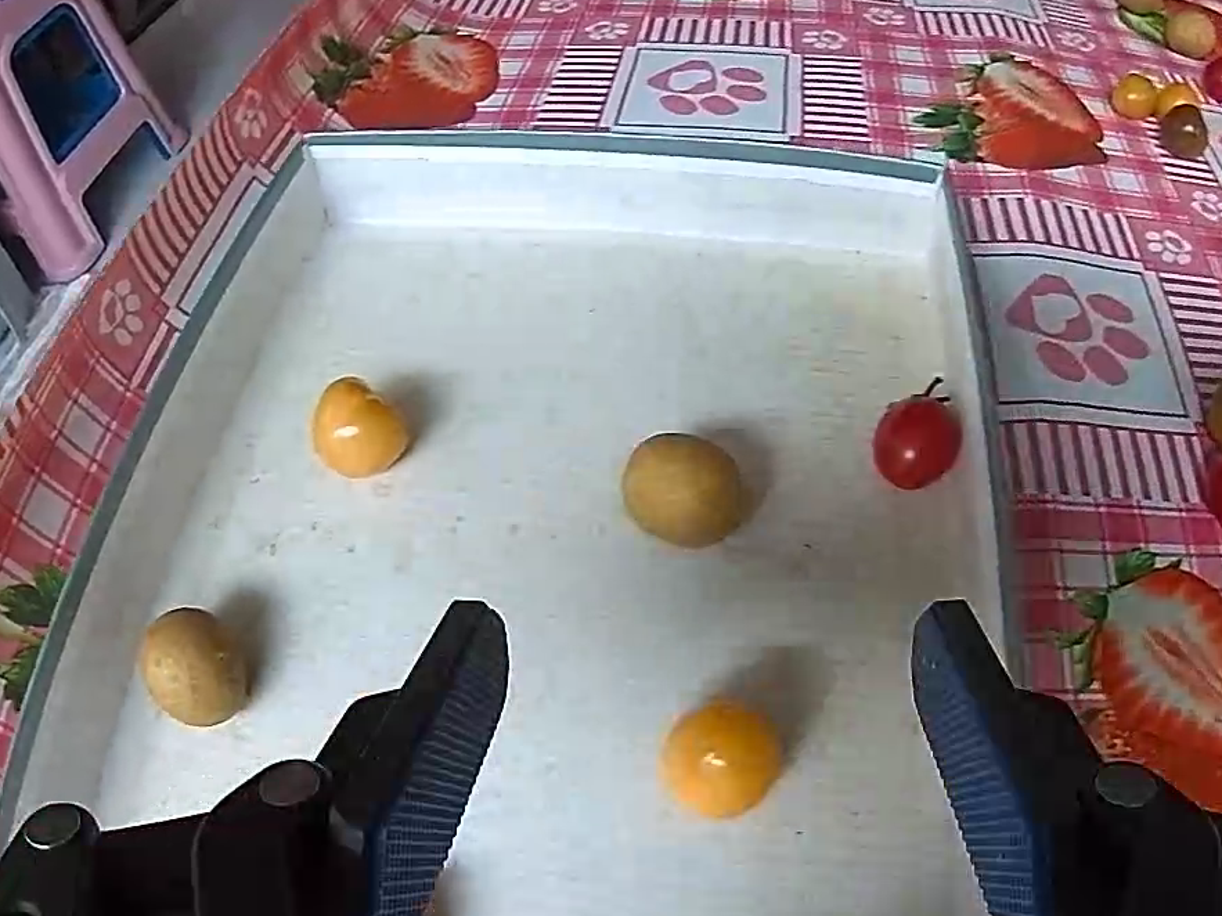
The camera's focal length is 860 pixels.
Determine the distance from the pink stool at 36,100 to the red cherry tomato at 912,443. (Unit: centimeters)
Estimated: 141.7 centimeters.
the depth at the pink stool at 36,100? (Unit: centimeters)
96.5 centimeters.
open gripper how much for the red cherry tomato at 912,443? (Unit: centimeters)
roughly 2.5 centimeters
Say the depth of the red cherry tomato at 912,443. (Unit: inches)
Around 8.0 inches.
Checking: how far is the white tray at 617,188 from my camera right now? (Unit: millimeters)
Around 262 millimeters.
